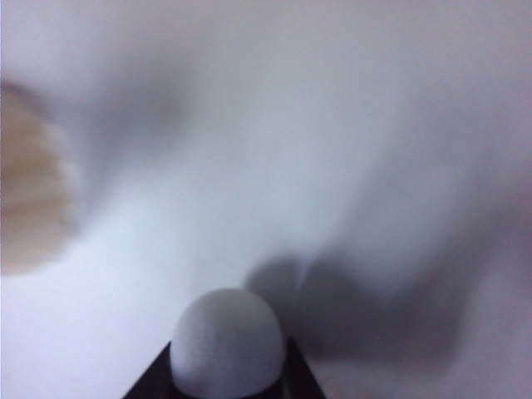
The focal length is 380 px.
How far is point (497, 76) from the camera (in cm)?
7.8
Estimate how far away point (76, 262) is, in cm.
13.4
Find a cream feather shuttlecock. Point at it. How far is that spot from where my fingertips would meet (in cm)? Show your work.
Where the fingertips would meet: pixel (235, 345), depth ~ 9.6 cm
Cream feather shuttlecock: pixel (37, 187), depth ~ 10.5 cm
Forward = object depth - fingertip depth = 10.5 - 9.6 = 0.9 cm
Right of the fingertips ~ -5.6 cm
Down from the fingertips ~ -4.0 cm
Distance = sqrt(forward**2 + right**2 + down**2) = sqrt(0.9**2 + (-5.6)**2 + (-4.0)**2) = 6.9 cm
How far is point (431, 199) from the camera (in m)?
0.09
